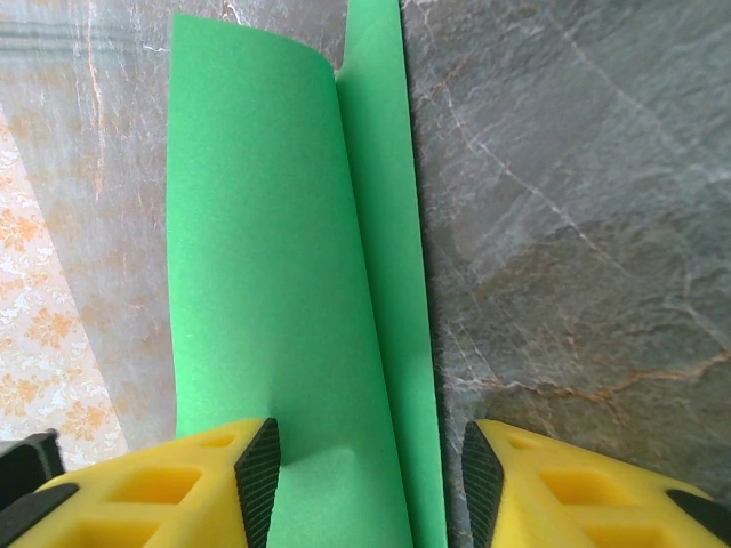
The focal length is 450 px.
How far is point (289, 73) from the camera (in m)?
0.081
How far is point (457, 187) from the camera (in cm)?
8.0
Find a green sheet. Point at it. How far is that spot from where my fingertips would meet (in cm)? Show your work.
Where the fingertips would meet: pixel (371, 438), depth ~ 9.3 cm
Green sheet: pixel (295, 311), depth ~ 8.6 cm
Ahead = object depth - fingertip depth = 8.6 - 9.3 = -0.7 cm
Right of the fingertips ~ -1.5 cm
Down from the fingertips ~ -2.7 cm
Distance = sqrt(ahead**2 + right**2 + down**2) = sqrt((-0.7)**2 + (-1.5)**2 + (-2.7)**2) = 3.2 cm
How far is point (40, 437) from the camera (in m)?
0.133
